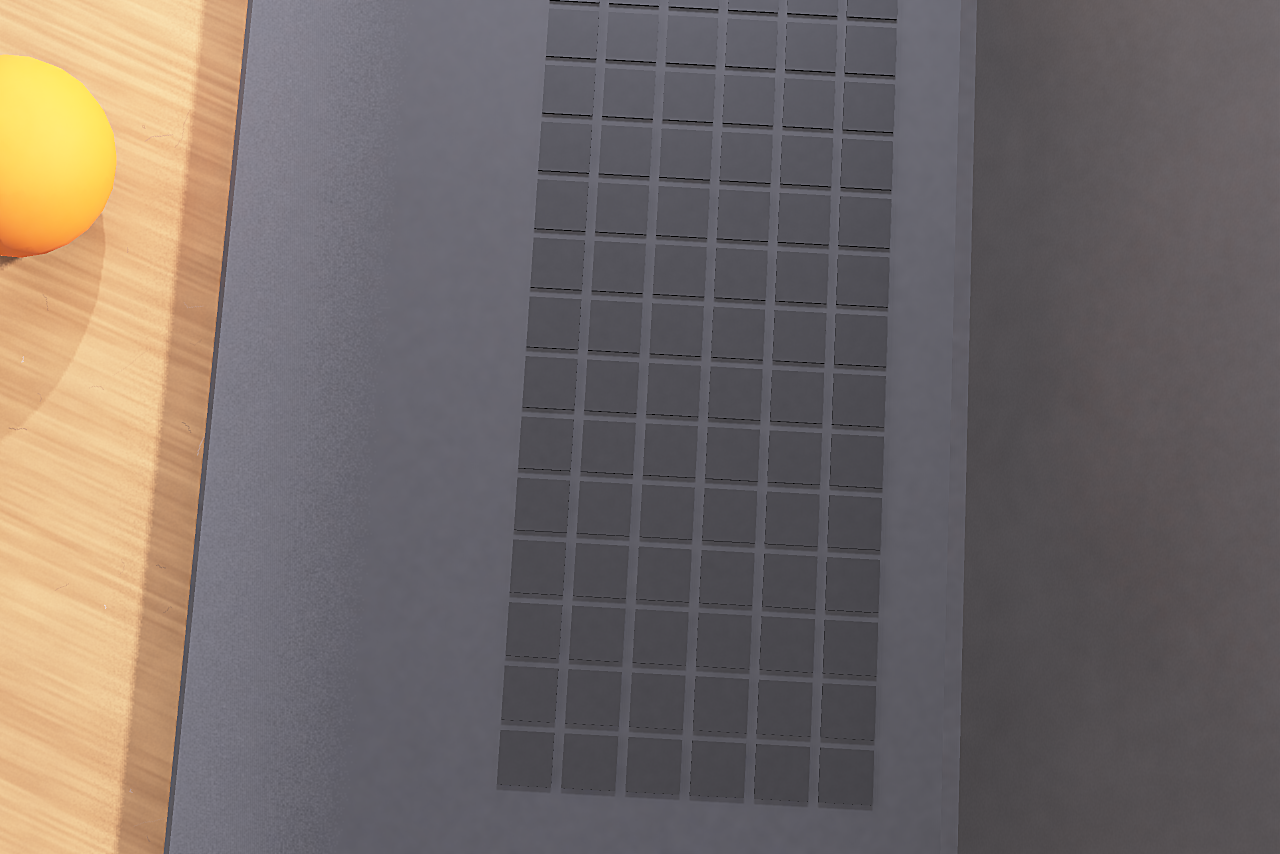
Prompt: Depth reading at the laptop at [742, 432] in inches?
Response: 24.3

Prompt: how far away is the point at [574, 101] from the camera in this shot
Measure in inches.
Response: 25.1

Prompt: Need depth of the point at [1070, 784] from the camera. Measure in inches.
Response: 21.5

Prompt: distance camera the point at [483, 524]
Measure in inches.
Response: 24.1

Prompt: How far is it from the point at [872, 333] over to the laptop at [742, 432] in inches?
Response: 2.0

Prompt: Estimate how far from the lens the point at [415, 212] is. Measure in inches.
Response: 24.9

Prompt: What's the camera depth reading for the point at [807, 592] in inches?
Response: 24.0

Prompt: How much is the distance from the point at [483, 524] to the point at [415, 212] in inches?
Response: 4.0

